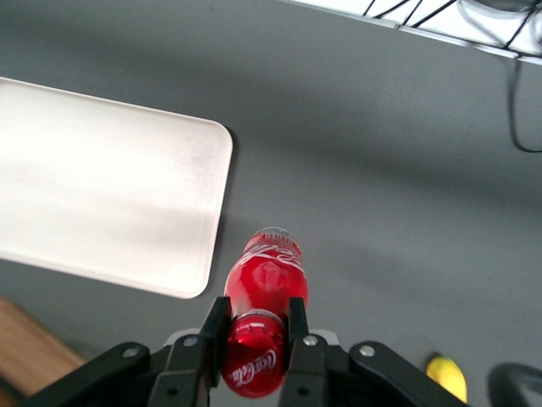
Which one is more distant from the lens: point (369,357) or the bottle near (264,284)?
The bottle near (264,284).
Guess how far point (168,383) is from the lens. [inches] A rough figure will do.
3 inches.
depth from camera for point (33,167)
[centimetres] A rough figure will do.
48 centimetres.
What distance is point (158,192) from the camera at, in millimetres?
482 millimetres.
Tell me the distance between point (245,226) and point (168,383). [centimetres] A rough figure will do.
40 centimetres.
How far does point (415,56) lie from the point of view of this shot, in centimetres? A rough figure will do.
44 centimetres.
